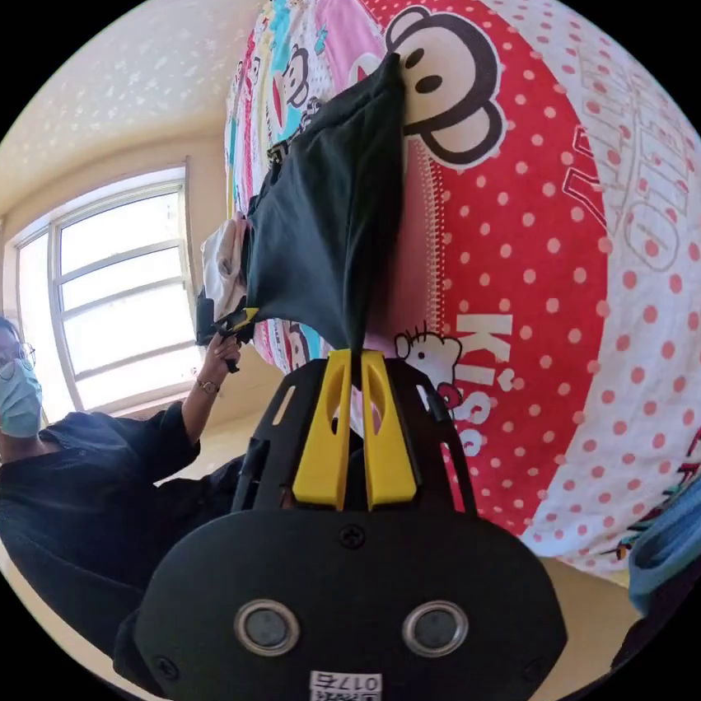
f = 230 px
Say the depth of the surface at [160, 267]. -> 134.6 cm
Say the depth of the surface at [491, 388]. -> 13.2 cm
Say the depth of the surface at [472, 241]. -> 12.4 cm
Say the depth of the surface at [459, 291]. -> 14.0 cm
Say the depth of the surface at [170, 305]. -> 145.5 cm
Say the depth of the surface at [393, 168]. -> 14.9 cm
